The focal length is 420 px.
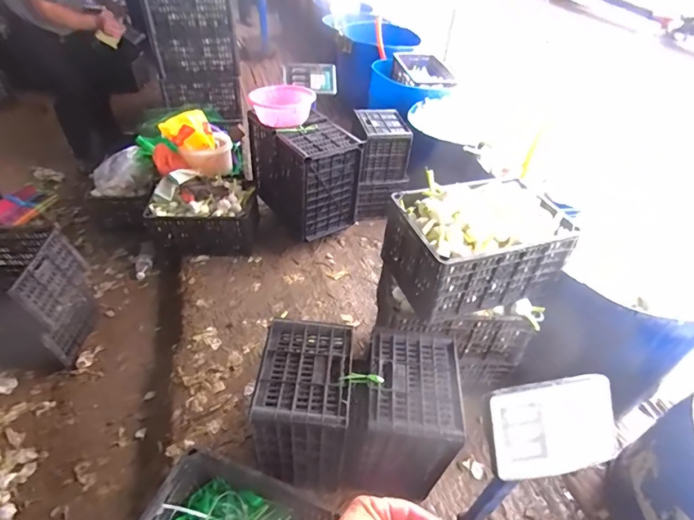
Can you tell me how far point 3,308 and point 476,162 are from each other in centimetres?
184.9

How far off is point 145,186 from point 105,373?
0.911 metres

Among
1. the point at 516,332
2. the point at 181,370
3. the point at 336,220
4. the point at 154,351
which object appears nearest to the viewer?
the point at 516,332

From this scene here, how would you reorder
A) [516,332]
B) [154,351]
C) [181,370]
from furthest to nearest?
[154,351], [181,370], [516,332]

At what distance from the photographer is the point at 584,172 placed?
1.526m

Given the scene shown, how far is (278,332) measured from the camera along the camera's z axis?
1.111 meters

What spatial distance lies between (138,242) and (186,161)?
478mm

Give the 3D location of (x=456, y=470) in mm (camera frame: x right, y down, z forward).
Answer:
(348, 669, 1332)

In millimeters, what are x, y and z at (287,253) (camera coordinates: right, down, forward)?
(-277, -30, 1950)

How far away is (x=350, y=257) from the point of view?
1965 mm

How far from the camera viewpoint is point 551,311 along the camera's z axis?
1.233 m

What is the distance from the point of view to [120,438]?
1.389 metres

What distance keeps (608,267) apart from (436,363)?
3.067ft

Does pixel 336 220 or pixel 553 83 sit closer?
pixel 336 220

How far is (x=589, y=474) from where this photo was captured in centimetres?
135.6

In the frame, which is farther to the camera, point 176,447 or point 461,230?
point 176,447

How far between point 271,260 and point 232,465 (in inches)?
37.87

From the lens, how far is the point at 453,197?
112.4 centimetres

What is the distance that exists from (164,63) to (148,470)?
1.934 metres

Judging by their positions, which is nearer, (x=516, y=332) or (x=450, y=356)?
(x=450, y=356)

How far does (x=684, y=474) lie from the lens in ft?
3.643

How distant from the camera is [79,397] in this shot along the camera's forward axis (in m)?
1.487

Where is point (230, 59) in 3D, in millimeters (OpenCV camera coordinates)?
(-639, -1099, 2300)
